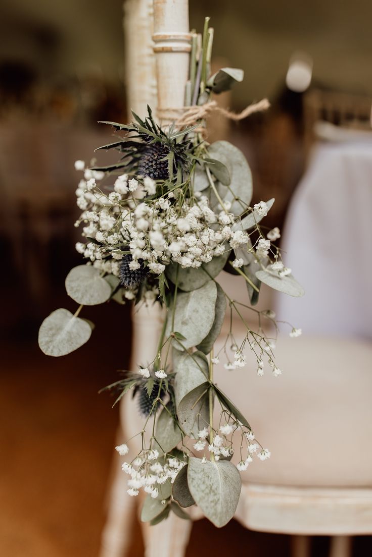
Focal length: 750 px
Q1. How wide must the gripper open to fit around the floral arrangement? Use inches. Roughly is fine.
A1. 8 inches

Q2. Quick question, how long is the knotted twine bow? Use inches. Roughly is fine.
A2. 4 inches

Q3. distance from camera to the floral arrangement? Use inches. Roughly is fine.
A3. 25 inches

